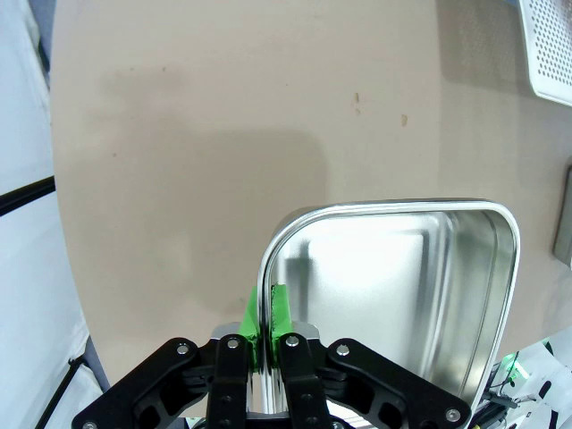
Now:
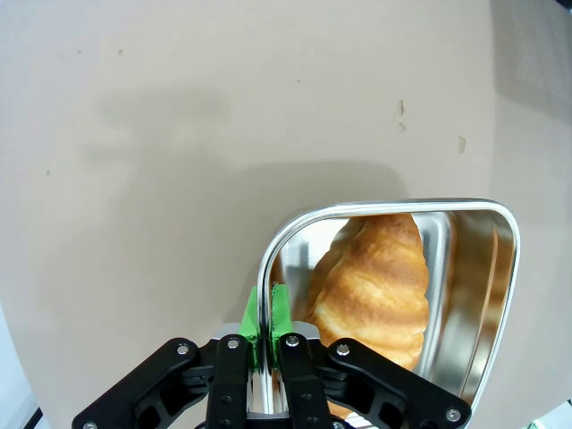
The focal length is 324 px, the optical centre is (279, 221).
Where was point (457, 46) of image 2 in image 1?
[399, 50]
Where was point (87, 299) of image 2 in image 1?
[144, 243]
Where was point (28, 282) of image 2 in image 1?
[95, 237]
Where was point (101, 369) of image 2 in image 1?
[152, 297]
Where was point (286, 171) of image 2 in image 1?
[280, 145]
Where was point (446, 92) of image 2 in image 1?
[390, 85]
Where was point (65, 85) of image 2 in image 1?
[122, 93]
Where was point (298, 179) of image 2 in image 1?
[288, 150]
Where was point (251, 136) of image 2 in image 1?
[256, 124]
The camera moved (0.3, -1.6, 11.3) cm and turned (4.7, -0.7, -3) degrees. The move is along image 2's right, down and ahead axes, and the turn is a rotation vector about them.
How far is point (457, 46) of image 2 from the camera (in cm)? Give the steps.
In image 1: (399, 50)
Lens distortion: too large to triangulate
Depth ≈ 20.3 cm
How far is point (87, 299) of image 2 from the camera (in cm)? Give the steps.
In image 1: (144, 243)
Lens distortion: too large to triangulate
Depth ≈ 20.8 cm
